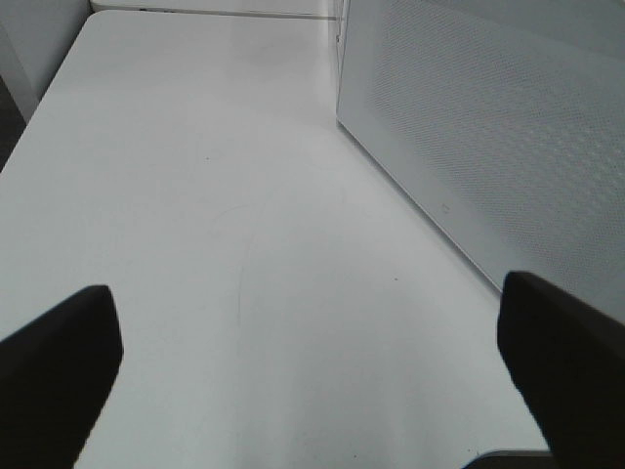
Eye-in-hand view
Of the spot at x=145, y=26 and the spot at x=395, y=144, the camera is farther from the spot at x=145, y=26.
The distance from the spot at x=20, y=228 to the spot at x=366, y=135 is thirty-four centimetres.
As far as I can tell, the spot at x=112, y=44 is sixty-four centimetres from the camera.
Between the spot at x=145, y=26 and the spot at x=493, y=436, the distance is sixty-three centimetres.
Depth-wise, of the spot at x=366, y=135 and the spot at x=493, y=436, the nearer is the spot at x=493, y=436.
The spot at x=312, y=376 lies at roughly thirty-six centimetres from the camera.
The distance between the camera and the spot at x=20, y=228 comes out to forty-four centimetres.
The distance separating the spot at x=112, y=44 and the spot at x=395, y=144 is roughly forty-one centimetres.
